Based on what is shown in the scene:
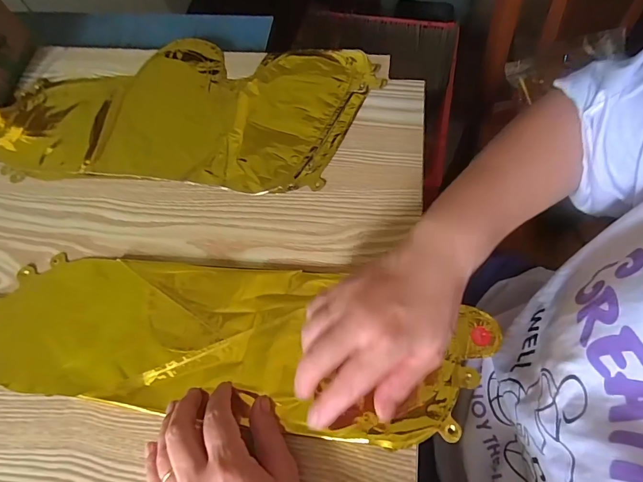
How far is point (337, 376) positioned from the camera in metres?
0.26

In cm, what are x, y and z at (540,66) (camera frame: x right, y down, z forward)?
(48.3, -38.5, 81.8)

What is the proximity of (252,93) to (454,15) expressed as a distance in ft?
5.82

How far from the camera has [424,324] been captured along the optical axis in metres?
0.24

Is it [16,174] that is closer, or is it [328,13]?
[16,174]

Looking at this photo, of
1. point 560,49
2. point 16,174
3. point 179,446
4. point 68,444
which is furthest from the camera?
point 560,49

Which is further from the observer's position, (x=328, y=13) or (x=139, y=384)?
(x=328, y=13)

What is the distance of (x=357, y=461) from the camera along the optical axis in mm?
285

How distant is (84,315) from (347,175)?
278 mm

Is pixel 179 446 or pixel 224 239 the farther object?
pixel 224 239

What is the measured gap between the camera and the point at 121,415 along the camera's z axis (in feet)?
1.06

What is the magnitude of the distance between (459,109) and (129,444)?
1.34 meters

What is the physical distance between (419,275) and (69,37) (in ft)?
1.98

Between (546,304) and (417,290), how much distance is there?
0.517ft

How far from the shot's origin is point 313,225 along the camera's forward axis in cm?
37.9

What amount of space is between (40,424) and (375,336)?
11.31 inches

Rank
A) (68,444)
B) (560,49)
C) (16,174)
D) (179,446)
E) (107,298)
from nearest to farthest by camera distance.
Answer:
1. (179,446)
2. (68,444)
3. (107,298)
4. (16,174)
5. (560,49)

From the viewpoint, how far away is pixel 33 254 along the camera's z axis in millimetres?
402

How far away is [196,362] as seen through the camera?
0.33 m

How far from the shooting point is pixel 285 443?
0.948ft

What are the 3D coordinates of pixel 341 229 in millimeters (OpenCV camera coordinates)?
(21, -11, 372)

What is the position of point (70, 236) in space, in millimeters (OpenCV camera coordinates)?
(-250, -5, 407)

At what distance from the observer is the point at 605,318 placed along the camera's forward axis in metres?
0.22
